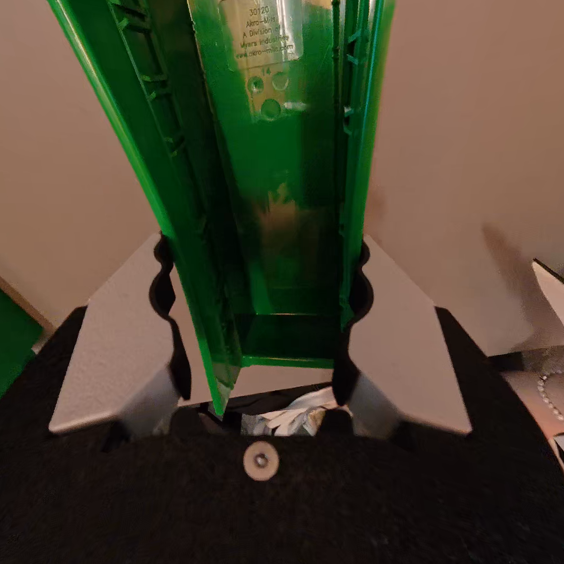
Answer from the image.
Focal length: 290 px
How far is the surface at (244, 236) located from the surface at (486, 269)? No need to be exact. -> around 0.27 meters
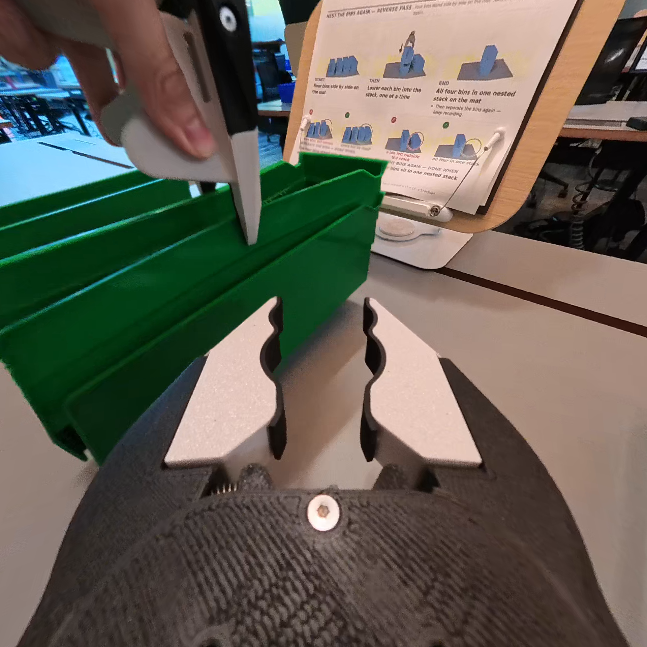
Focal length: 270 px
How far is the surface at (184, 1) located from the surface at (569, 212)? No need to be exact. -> around 2.89 meters
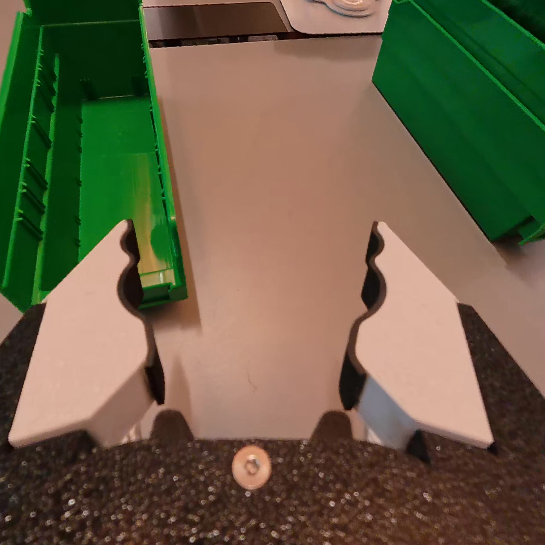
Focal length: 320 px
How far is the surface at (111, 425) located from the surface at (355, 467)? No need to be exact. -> around 0.05 meters
